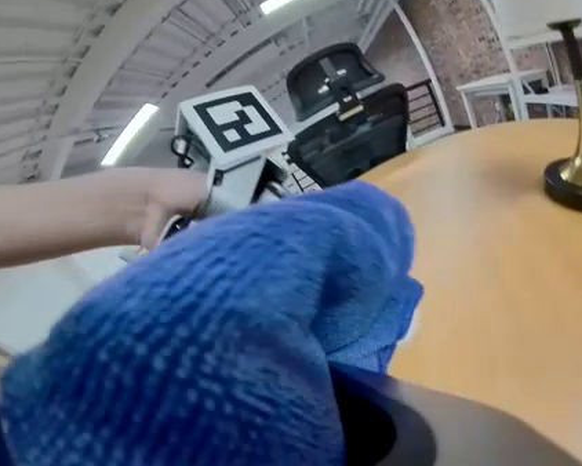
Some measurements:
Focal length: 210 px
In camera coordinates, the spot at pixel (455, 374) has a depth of 10.9 centimeters.
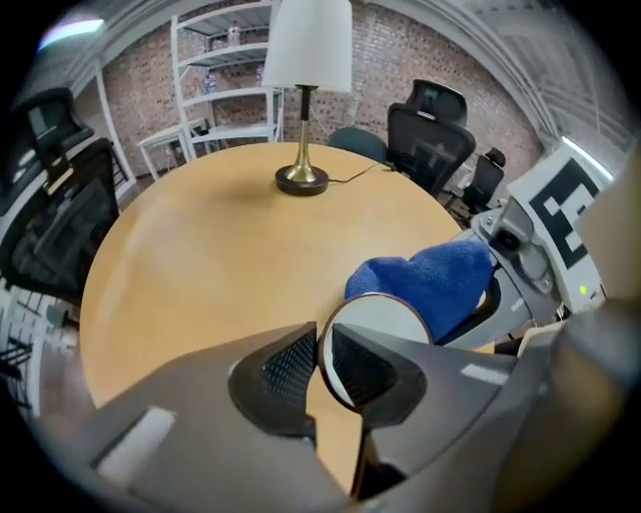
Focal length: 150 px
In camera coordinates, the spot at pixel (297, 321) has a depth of 17.0 centimeters.
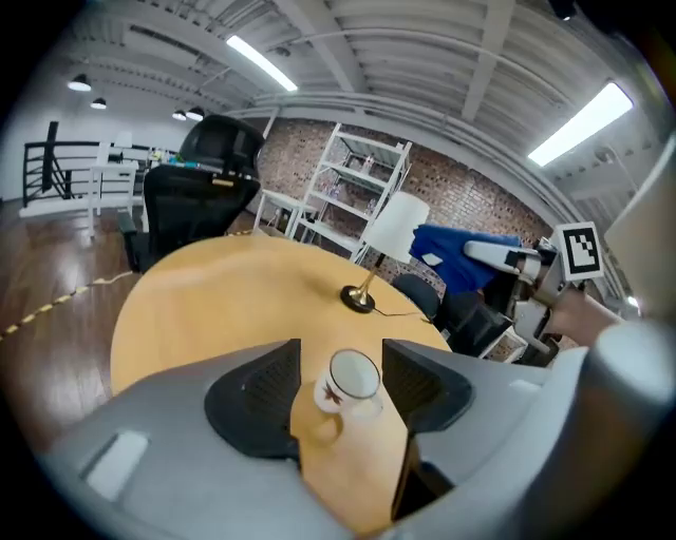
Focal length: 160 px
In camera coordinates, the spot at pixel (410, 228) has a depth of 39.2 centimeters.
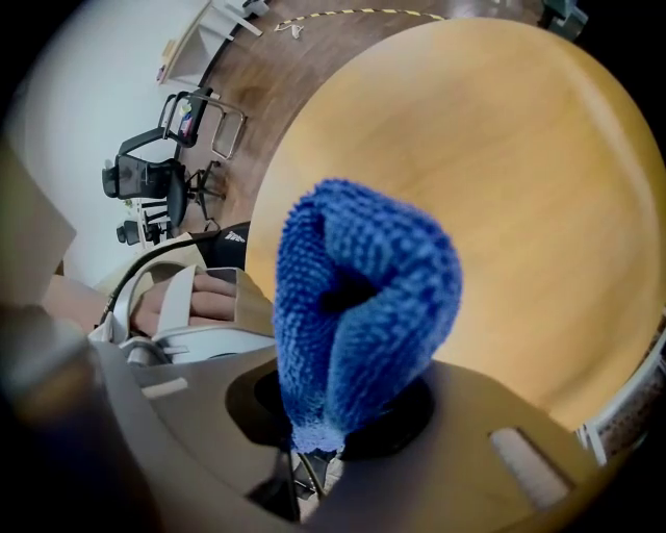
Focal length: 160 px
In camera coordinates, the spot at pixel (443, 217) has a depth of 10.6 centimeters.
